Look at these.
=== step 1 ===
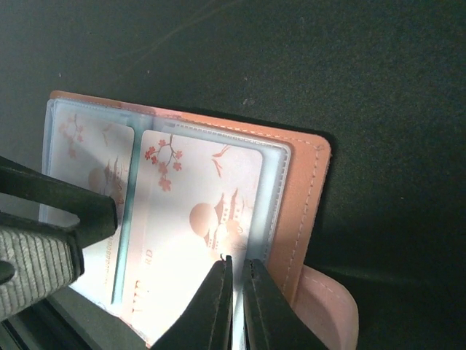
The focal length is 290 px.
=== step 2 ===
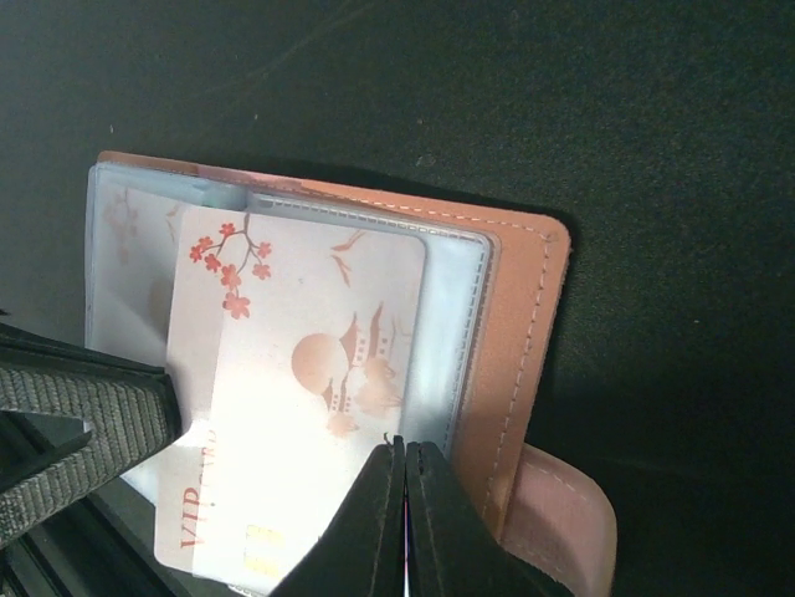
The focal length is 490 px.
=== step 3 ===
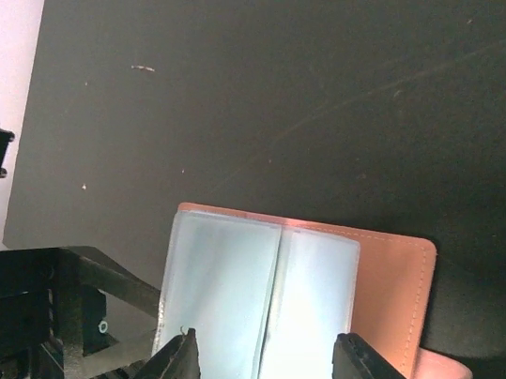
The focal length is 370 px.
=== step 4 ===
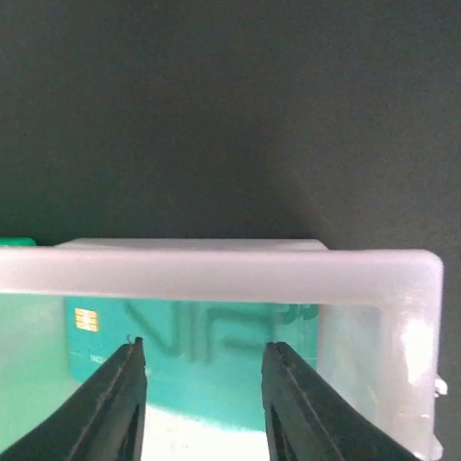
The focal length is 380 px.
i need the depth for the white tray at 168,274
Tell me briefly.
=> I'd say 0.077 metres.
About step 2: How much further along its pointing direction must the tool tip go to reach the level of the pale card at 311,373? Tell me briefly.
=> I'd say 0.016 metres.
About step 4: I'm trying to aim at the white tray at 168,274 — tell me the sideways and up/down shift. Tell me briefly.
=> About 0.008 metres to the left and 0.030 metres up.
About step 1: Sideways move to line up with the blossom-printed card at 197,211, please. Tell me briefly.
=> Roughly 0.015 metres to the left for the blossom-printed card at 197,211.
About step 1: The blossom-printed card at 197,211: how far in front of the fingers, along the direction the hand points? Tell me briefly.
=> Around 0.018 metres forward.
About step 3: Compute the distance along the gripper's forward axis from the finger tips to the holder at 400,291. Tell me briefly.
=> 0.045 metres.
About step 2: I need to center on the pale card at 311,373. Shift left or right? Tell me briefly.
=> From what I can see, left.
